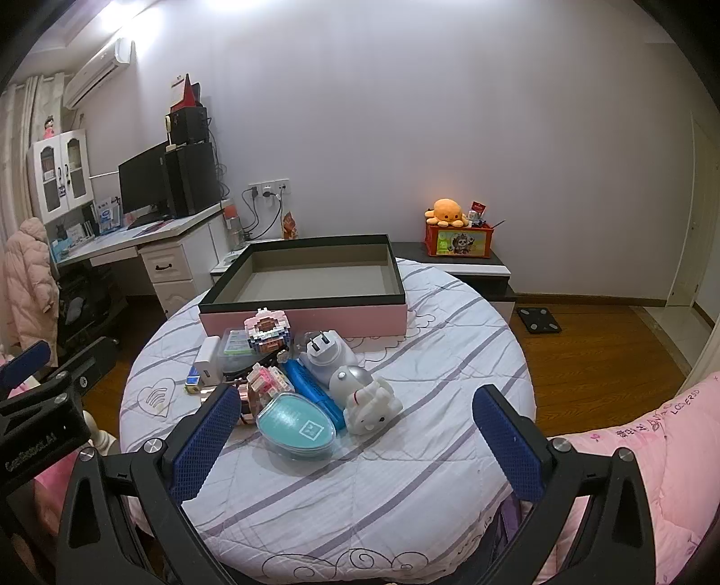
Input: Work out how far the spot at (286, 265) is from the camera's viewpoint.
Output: 55.5 cm, roughly.
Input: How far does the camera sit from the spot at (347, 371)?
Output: The depth is 25.6 cm.
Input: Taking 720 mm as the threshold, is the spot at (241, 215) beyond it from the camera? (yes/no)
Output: Yes
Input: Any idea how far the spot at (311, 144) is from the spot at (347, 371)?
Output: It's about 138.0 cm.
